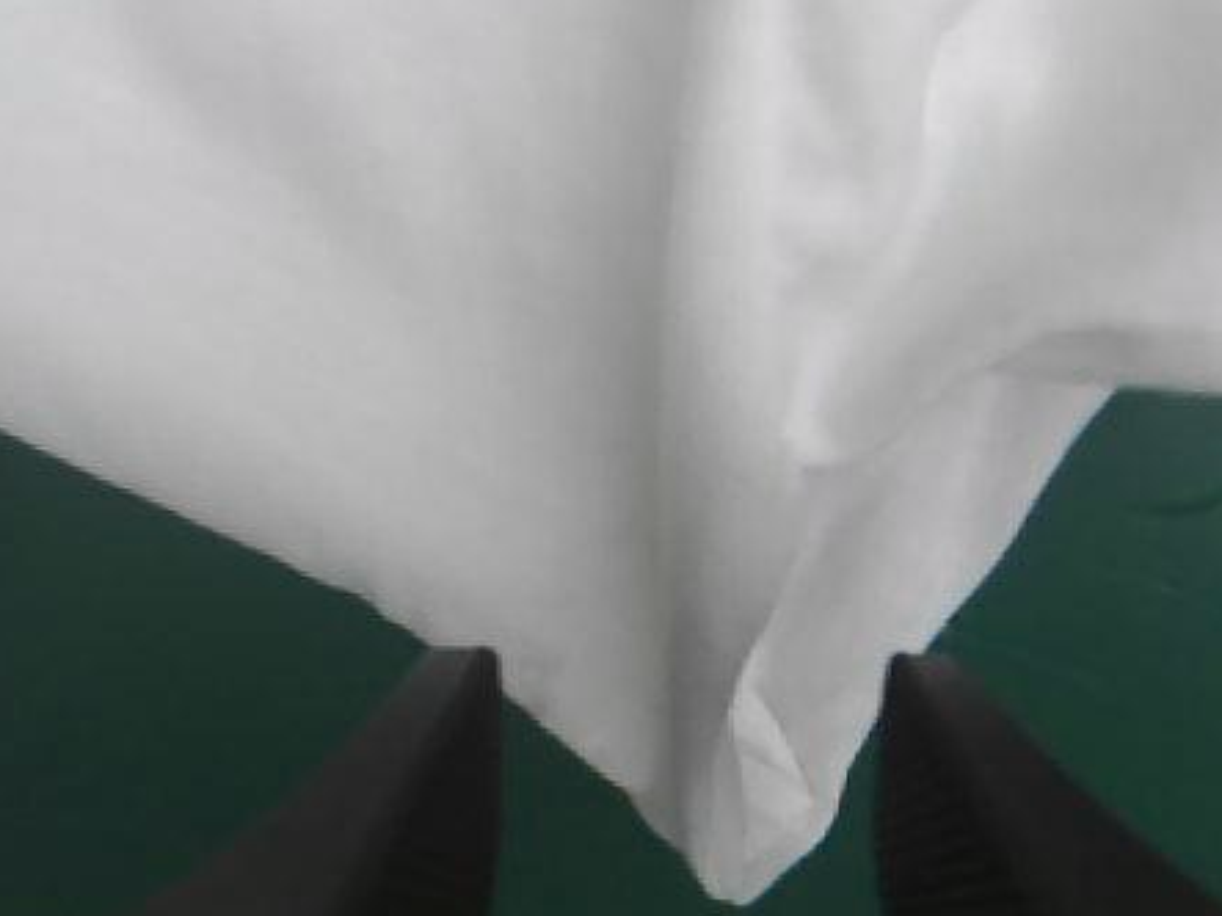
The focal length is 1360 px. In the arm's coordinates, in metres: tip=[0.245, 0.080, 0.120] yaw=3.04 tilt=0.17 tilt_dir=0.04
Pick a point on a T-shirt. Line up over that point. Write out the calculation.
T-shirt: pixel (348, 208)
Going straight down, the gripper lands at: (715, 644)
Gap right in the picture ~ -0.045 m
Gap up in the picture ~ 0.038 m
Picture right, in the arm's axes = (cos(yaw), sin(yaw)) = (cos(3.04), sin(3.04)) = (-0.995, 0.101)
Picture up, in the arm's axes = (-sin(yaw), cos(yaw)) = (-0.101, -0.995)
Move = gap right * picture right + gap up * picture up = -0.045 * (-0.995, 0.101) + 0.038 * (-0.101, -0.995) = (0.041, -0.042) m
Goal = tip + move = (0.245, 0.080) + (0.041, -0.042) = (0.286, 0.038) m
Distance to move = sqrt(0.041**2 + (-0.042)**2) = 0.059 m
Lined up before the move (within 0.02 m)? 0.059 >= 0.02, so no
